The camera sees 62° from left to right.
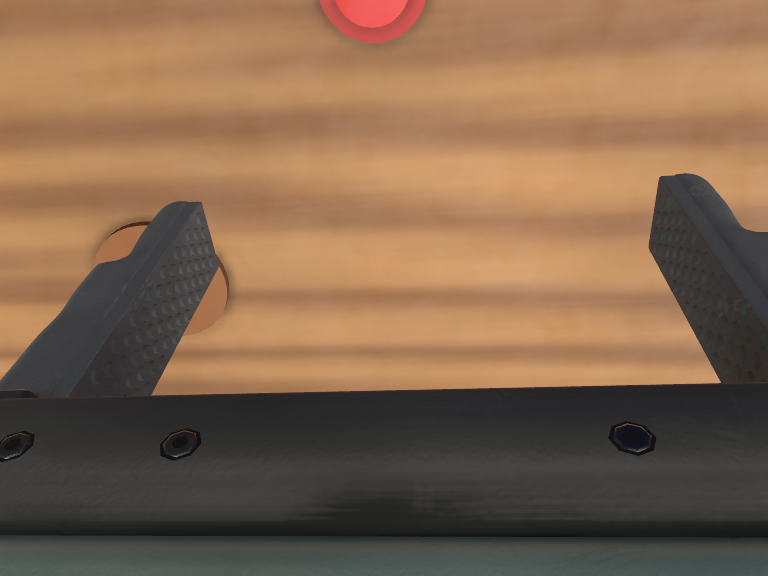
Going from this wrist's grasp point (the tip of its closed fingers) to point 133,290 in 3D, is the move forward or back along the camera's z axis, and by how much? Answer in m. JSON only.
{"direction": "back", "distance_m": 0.033}

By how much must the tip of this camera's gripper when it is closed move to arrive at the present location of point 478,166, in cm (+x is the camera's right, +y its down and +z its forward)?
(3.9, -4.8, 17.5)

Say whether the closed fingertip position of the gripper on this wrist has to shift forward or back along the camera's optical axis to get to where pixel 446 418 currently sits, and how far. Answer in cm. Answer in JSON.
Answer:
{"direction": "back", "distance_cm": 8.9}

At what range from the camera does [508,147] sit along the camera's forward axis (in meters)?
0.33

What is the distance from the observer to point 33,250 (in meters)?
0.39

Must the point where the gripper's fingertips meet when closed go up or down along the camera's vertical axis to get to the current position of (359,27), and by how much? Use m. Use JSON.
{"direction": "up", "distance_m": 0.104}

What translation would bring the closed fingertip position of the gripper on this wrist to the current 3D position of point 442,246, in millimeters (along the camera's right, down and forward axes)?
(23, -7, 204)

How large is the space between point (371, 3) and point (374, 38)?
0.02 m

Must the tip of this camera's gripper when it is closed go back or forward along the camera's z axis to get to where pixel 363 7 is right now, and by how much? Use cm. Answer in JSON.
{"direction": "forward", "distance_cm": 12.3}

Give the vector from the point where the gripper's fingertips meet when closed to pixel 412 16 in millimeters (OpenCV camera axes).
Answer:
(3, -108, 131)

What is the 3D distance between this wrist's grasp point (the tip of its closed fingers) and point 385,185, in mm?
189

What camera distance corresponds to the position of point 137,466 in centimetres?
7.2

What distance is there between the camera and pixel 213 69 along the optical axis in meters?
0.32

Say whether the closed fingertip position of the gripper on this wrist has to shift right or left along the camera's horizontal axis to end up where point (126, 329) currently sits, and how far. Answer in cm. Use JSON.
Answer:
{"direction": "left", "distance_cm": 5.9}

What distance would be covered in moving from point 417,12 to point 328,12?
4.1 centimetres

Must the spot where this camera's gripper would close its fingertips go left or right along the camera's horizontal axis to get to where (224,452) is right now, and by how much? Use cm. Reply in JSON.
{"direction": "left", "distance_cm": 2.8}

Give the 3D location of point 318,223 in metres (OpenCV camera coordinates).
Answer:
(-0.037, -0.036, 0.363)

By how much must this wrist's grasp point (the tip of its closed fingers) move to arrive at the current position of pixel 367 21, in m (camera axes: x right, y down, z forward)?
(-0.018, -0.104, 0.127)

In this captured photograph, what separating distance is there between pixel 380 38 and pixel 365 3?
0.02 meters

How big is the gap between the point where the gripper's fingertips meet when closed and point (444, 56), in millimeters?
174
